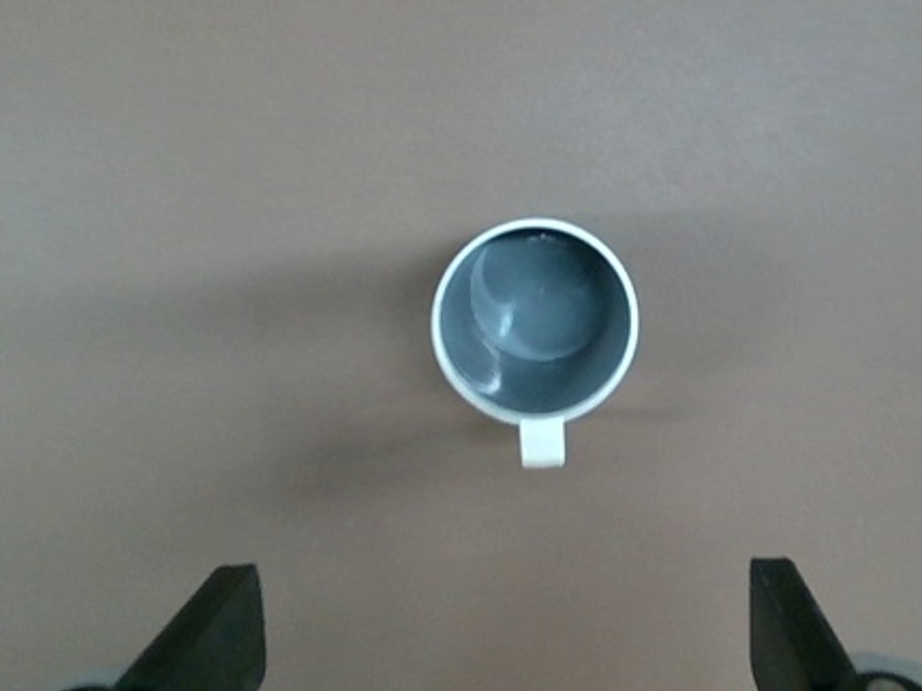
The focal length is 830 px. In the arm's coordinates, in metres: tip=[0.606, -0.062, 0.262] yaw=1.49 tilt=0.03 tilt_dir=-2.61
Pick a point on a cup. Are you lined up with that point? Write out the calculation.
Cup: pixel (535, 304)
Going straight down, the gripper lands at: (545, 349)
Gap right in the image ≈ -0.005 m
Gap up in the image ≈ 0.023 m
Image right, in the arm's axes = (cos(yaw), sin(yaw)) = (cos(1.49), sin(1.49)) = (0.081, 0.997)
Image up, in the arm's axes = (-sin(yaw), cos(yaw)) = (-0.997, 0.081)
Move = gap right × image right + gap up × image up = -0.005 × (0.081, 0.997) + 0.023 × (-0.997, 0.081) = (-0.023, -0.003) m
New position = tip + move = (0.606, -0.062) + (-0.023, -0.003) = (0.583, -0.065) m
Length of the move = √((-0.023)² + (-0.003)²) = 0.023 m
Lined up (within 0.02 m)? 0.023 ≥ 0.02, so no
